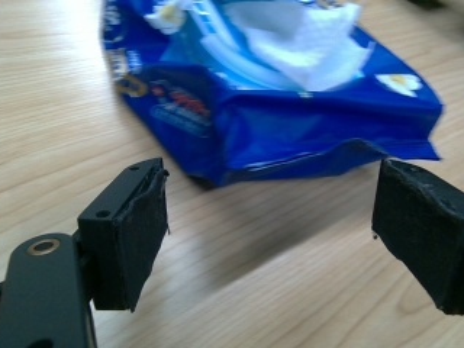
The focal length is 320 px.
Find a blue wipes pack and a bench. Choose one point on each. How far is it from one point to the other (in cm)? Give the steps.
Blue wipes pack: pixel (280, 123), depth ≈ 11.0 cm
Bench: pixel (19, 87), depth ≈ 15.7 cm
Gap across the image ≈ 12.7 cm
Depth gap = 15.7 − 11.0 = 4.7 cm
Distance = √(gap across the image² + depth gap²) = √(12.7² + 4.7²) = 13.5 cm
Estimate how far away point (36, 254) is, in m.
0.062
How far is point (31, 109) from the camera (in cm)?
15.0
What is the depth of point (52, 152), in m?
0.138
